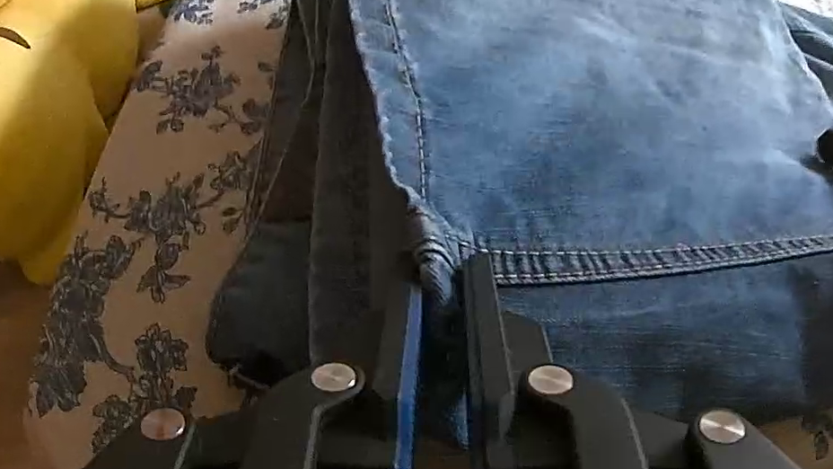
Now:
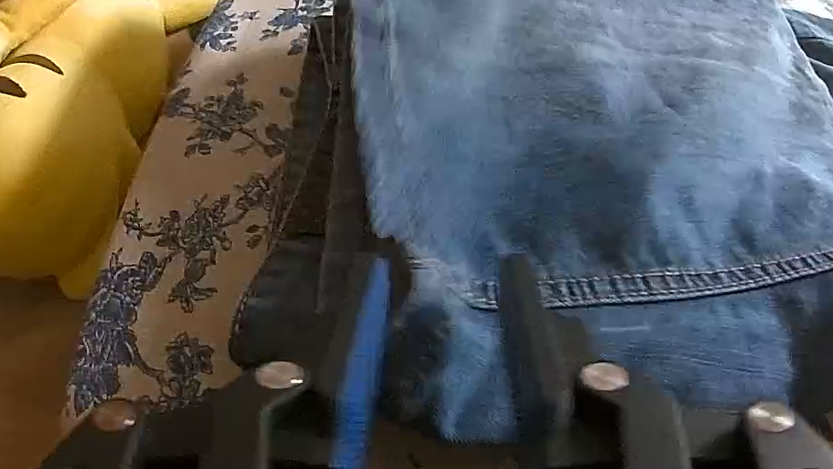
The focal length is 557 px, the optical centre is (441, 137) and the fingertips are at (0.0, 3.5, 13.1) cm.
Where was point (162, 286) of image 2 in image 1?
[130, 273]
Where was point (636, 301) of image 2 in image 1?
[652, 274]
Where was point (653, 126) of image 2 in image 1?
[652, 112]
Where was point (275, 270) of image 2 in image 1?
[255, 256]
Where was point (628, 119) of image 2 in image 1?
[628, 100]
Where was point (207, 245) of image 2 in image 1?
[179, 229]
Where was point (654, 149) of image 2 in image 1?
[653, 135]
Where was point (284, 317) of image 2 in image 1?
[265, 308]
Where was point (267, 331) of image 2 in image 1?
[247, 324]
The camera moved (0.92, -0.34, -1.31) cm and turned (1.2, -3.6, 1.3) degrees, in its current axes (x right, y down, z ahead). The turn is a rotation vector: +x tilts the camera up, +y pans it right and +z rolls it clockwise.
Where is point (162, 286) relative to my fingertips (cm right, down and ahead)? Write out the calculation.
Match in image 1: (130, 273)
Lens distortion: too large to triangulate
Estimated depth ≈ 17.3 cm
Right of the camera ≈ -9.8 cm
Down from the camera ≈ 5.2 cm
Offset = (right, down, depth) − fingertips = (-9.8, 5.2, 17.3) − (0.0, 3.5, 13.1) = (-9.8, 1.7, 4.2) cm
If I closed now, would that point be between the fingertips? no
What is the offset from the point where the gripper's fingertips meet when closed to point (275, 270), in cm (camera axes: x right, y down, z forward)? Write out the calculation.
Match in image 1: (255, 256)
Lens distortion: small
Corrected for the turn = (255, 256) rotated by (-1.2, 3.6, -1.3) degrees = (295, 270)
Disparity in x = 295 − 275 = 20 px
Pixels from centre = 295 − 441 = -146 px
Depth = (focal length × move right − pixels from centre × move ahead) ÷ disparity = (557 × 0.92 − (-146) × (-1.31)) ÷ 20 = (512.44 − 191.26) ÷ 20 = 321.18 ÷ 20 = 16.1 cm
Right of the camera ≈ -5.1 cm
Down from the camera ≈ 4.1 cm
Offset = (right, down, depth) − fingertips = (-5.1, 4.1, 16.1) − (0.0, 3.5, 13.1) = (-5.1, 0.6, 3.0) cm
If I closed now, would that point be between the fingertips? no
